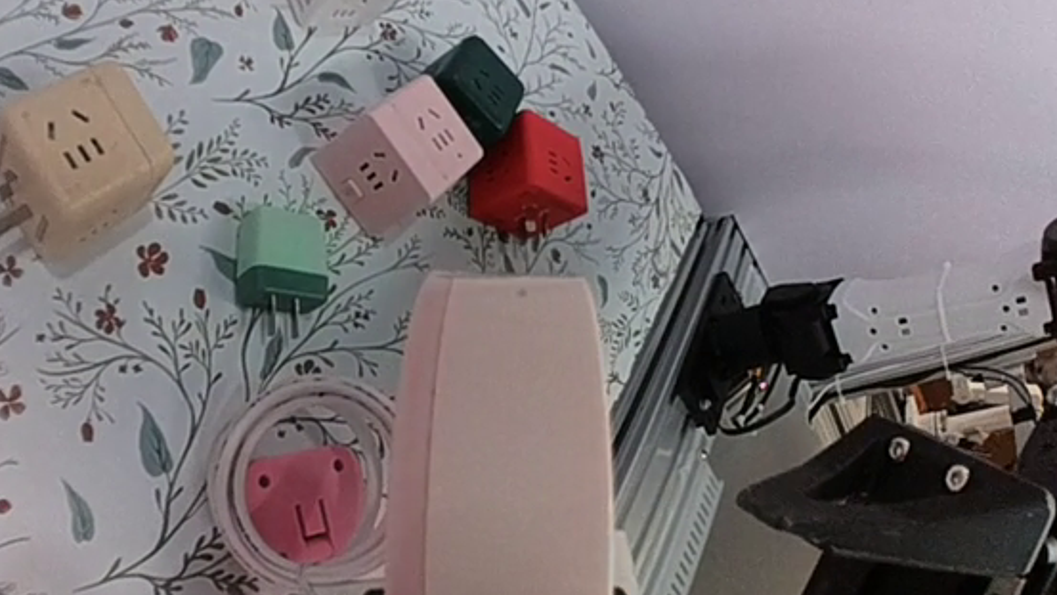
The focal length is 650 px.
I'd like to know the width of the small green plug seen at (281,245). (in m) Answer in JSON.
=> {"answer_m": 0.043}
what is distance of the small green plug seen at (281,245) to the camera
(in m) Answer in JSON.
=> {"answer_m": 0.296}
